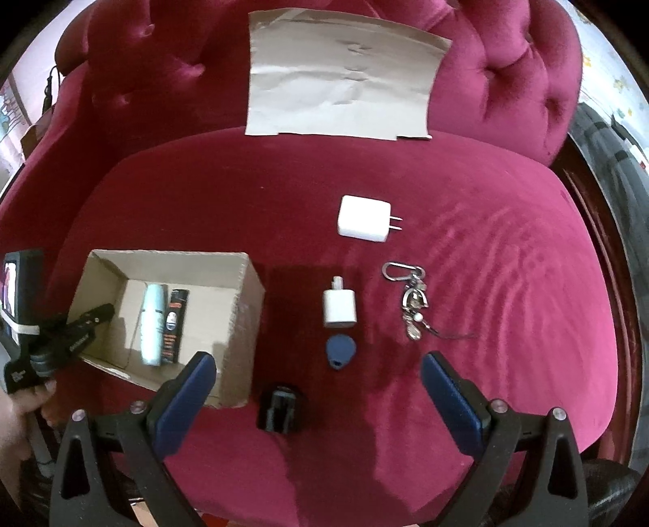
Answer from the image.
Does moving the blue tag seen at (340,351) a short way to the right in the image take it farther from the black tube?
yes

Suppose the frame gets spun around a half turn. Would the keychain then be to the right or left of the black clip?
left

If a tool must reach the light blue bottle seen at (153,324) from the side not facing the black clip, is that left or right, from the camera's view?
left

